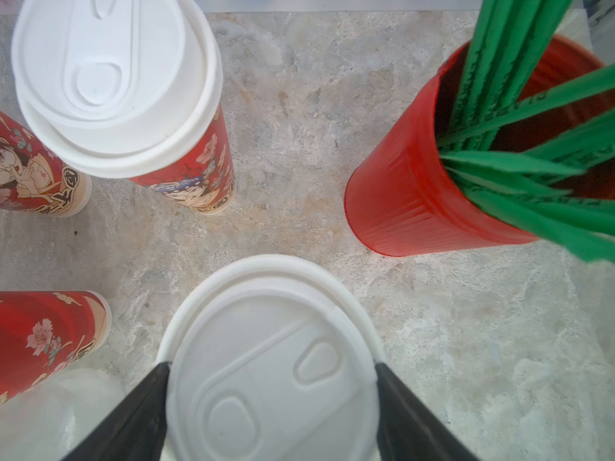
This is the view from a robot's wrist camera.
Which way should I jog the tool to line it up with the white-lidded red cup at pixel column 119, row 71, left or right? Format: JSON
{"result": "left"}
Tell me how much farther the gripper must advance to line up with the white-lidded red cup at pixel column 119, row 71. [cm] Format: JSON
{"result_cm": 5.6}
